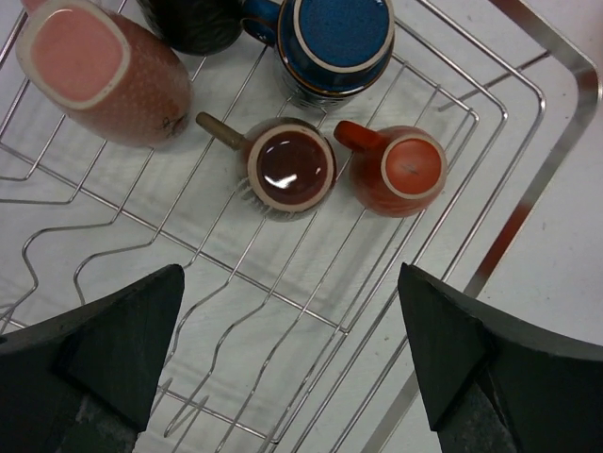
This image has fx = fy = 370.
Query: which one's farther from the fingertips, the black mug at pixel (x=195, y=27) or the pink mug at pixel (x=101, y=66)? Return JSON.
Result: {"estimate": "black mug"}
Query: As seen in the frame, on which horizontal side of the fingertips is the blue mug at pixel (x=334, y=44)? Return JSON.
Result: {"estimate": "right"}
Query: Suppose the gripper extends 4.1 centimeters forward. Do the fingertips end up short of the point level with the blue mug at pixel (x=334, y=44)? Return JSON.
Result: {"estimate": true}
